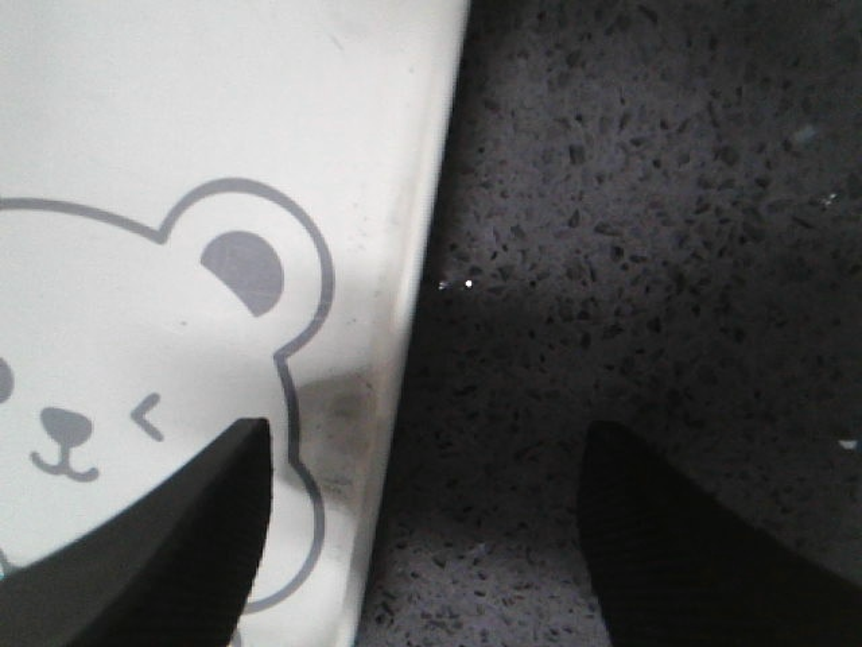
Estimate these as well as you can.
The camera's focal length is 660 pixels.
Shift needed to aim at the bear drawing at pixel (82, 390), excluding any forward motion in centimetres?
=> 6.9 centimetres left / 0.6 centimetres up.
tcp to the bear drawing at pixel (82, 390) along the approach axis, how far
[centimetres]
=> 1.8 centimetres.
